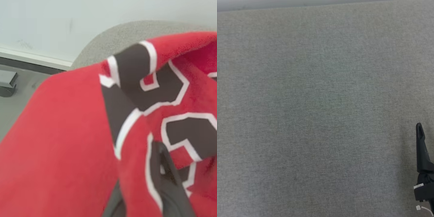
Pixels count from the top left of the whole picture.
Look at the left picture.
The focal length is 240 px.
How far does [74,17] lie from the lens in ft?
1.663

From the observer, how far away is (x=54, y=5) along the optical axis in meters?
0.507

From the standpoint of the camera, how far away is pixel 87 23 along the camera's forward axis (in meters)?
0.505

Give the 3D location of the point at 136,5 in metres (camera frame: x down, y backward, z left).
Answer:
(-0.177, -0.432, -0.051)

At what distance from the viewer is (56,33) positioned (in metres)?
0.559

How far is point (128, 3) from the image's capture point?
43.6 cm

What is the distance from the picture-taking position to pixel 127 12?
45.0cm

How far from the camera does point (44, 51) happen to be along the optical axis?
0.625 metres

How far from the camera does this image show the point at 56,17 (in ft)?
1.728

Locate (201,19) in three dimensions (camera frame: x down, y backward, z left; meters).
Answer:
(-0.149, -0.398, -0.156)
